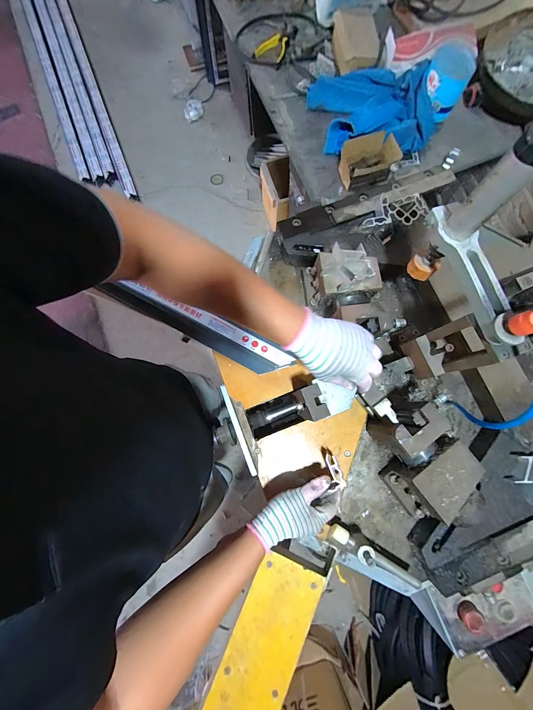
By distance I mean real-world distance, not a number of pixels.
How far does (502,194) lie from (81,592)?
1.655ft

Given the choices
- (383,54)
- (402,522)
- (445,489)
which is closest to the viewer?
(445,489)

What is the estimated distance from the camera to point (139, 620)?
33.3cm

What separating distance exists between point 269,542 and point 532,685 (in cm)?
132.4

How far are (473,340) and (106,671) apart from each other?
0.637m

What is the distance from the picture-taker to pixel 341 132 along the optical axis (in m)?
0.793

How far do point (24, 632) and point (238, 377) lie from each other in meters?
0.430

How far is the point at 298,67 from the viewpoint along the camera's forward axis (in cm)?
87.2

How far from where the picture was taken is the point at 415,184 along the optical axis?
0.571 meters

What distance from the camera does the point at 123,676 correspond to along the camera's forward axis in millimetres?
290

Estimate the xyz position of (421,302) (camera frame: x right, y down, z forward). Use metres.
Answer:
(0.333, -0.114, 0.580)

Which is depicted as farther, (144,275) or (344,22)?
(344,22)

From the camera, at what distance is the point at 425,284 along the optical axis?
1.883ft

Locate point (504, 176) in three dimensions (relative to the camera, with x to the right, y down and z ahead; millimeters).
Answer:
(245, -183, 278)

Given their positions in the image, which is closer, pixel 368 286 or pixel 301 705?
pixel 368 286

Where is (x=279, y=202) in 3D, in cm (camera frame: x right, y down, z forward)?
(6.7, -76.4, 135.2)

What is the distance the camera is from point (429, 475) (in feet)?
1.410

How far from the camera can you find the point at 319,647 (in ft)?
3.580

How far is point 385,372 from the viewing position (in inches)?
21.86

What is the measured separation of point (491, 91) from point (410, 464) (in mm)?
1046

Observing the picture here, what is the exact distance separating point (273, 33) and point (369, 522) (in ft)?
4.782

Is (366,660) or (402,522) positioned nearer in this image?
(402,522)

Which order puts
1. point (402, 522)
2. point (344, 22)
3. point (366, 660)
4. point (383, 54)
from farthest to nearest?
point (366, 660)
point (344, 22)
point (383, 54)
point (402, 522)
